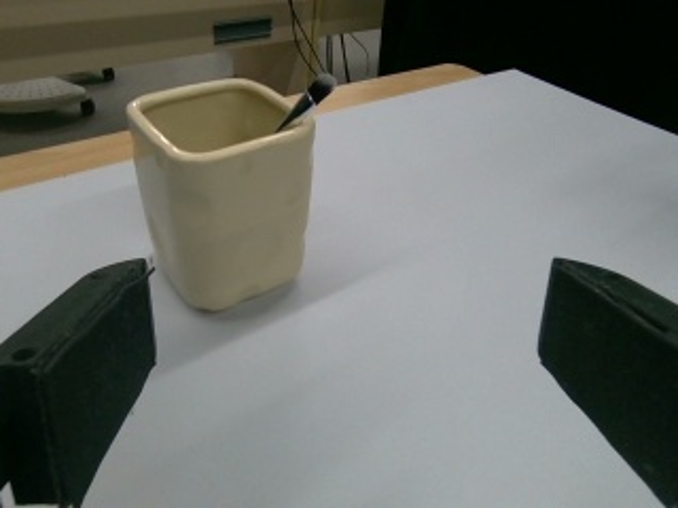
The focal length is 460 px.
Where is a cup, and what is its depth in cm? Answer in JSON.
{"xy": [221, 168], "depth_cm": 20.9}
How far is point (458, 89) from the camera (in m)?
0.576
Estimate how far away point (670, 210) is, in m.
0.393
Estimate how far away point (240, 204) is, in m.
0.228
